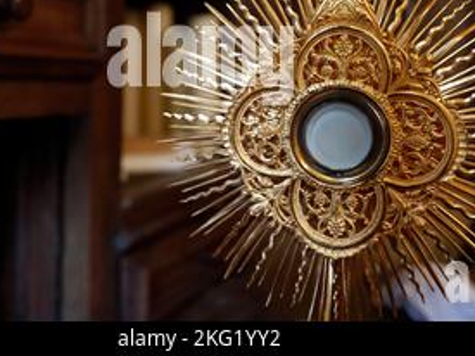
Is the gold metal ornament seen at (363,87) more than 17in from where the picture was taken? Return a boolean.
True
From where this photo was taken, how far away is point (303,104) (inches)? Digits only.
23.5
The gold metal ornament seen at (363,87) and point (303,104): distance (inches)? Digits only.
2.1
How far into the scene is the gold filigree scrollwork seen at (342,59), counting from the camera (inches)? Digits only.
23.8
Estimate depth: point (235,101). (in inches) Digits only.
24.9
What's the depth of point (266,73) in this frame (inches)? Digits only.
24.7
Could you check if point (344,137) is closer to the camera than 10in? Return a boolean.
False
